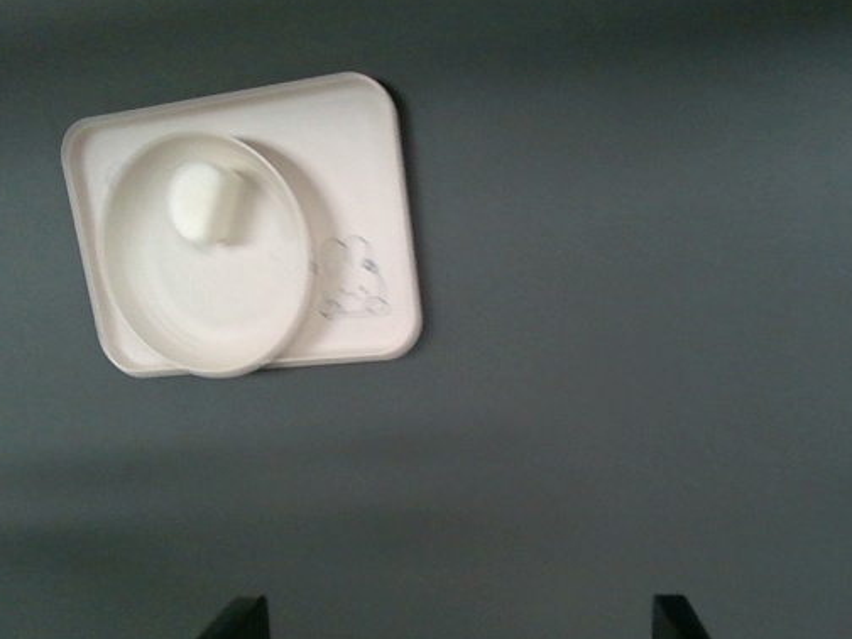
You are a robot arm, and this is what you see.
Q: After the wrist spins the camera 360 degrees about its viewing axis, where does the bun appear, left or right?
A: Left.
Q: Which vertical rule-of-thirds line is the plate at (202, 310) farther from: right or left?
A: Right.
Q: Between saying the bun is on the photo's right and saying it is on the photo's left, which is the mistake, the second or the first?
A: The first.
